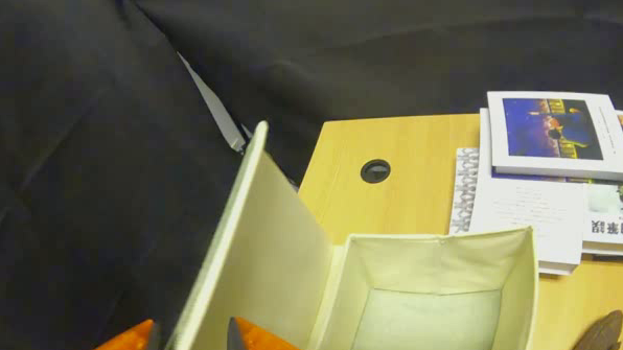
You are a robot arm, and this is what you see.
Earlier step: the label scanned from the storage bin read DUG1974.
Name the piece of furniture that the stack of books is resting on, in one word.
Table
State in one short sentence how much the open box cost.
I can't tell the box's price from the photo.
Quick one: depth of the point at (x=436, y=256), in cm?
Approx. 33.4 centimetres
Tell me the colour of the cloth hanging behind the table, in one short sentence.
The cloth is black.
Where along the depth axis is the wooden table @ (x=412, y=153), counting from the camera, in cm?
Approx. 63.2 centimetres
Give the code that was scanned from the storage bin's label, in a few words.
The code was DUG1974.
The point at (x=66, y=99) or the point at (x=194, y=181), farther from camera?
The point at (x=194, y=181)
